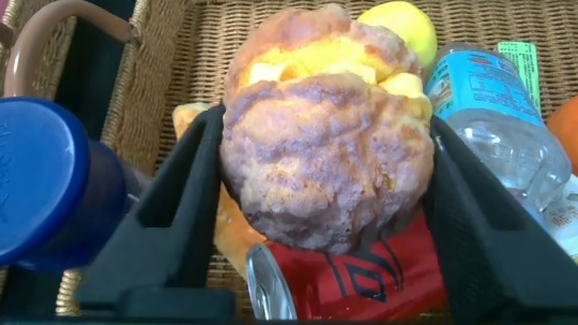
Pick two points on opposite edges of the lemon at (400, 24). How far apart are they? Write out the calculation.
Actual size: about 5.2 cm
Edges: (378, 5), (434, 53)
Apparent size = sqrt((434 - 378)^2 + (53 - 5)^2) = 74 px
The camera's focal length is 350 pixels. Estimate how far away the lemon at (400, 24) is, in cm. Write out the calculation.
Distance from the camera = focal length * actual size / apparent size = 350 * 5.2 / 74 = 24.6 cm
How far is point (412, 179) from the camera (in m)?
0.100
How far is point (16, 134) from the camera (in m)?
0.098
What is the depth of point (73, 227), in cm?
9.8
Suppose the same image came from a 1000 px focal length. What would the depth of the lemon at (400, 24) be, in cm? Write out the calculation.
Distance from the camera = focal length * actual size / apparent size = 1000 * 5.2 / 74 = 70.3 cm
